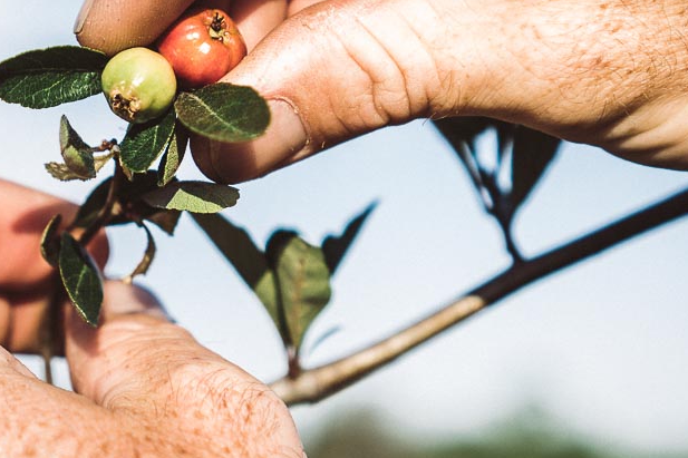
Query: 30 millimeters wide hole, the small leaf cluster at (124, 159) pass or not
[A] Yes
[B] No
Result: [B]
